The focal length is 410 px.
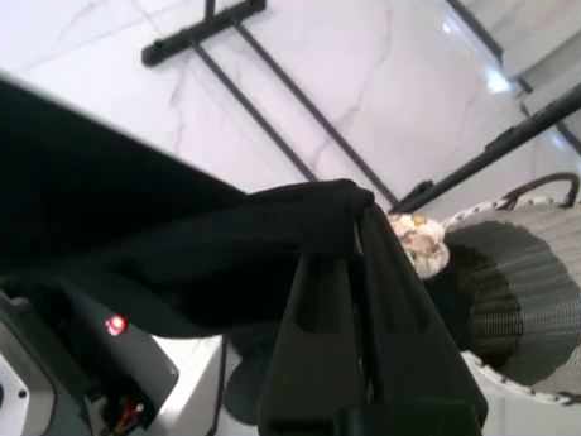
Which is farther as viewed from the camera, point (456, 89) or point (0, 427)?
point (456, 89)

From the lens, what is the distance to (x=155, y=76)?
1.058m

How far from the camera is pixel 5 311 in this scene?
42.6 cm

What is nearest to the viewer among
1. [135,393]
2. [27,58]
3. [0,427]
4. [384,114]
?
[0,427]

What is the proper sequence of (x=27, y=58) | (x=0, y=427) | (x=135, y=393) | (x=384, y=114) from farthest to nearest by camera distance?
(x=384, y=114), (x=27, y=58), (x=135, y=393), (x=0, y=427)

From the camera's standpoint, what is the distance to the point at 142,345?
653 millimetres

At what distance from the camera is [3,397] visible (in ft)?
1.280

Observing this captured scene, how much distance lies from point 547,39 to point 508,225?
0.745 m

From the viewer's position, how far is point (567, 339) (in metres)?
0.801

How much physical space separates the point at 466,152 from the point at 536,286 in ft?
1.618

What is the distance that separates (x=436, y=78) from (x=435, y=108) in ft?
0.361

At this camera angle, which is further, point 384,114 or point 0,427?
point 384,114

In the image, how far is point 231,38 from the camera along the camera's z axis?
1.145 metres

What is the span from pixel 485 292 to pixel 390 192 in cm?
35.3

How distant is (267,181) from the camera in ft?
3.440

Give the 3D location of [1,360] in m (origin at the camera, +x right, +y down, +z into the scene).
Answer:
(-0.268, 0.133, 0.390)

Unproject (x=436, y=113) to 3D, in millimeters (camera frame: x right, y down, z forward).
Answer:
(453, -325, 1248)

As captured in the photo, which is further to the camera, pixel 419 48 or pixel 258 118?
pixel 419 48

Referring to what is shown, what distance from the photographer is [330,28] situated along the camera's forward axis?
1240mm

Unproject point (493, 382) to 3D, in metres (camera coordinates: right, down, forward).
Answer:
(0.287, 0.233, 0.563)

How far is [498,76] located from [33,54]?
1363mm

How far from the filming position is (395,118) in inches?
47.42

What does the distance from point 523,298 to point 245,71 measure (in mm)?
913
